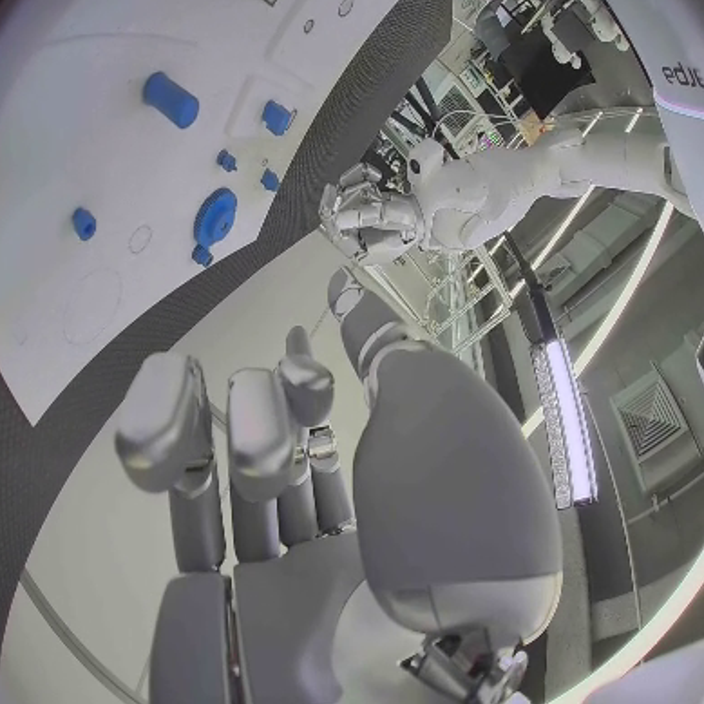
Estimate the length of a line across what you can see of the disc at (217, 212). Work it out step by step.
True size ≈ 5.7 cm
Endpoints: (206, 246), (225, 189)
Size in pixels = √((225 - 206)² + (246 - 189)²) = 60 px
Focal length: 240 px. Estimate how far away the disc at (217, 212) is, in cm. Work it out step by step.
Distance from the camera = focal length × true size / size in pixels = 240 × 5.7 / 60 = 22.8 cm
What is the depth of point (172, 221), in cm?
17.5
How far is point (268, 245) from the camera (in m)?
0.484
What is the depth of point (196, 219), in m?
0.207
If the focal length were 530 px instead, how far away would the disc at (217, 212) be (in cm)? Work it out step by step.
Distance from the camera = focal length × true size / size in pixels = 530 × 5.7 / 60 = 50.4 cm
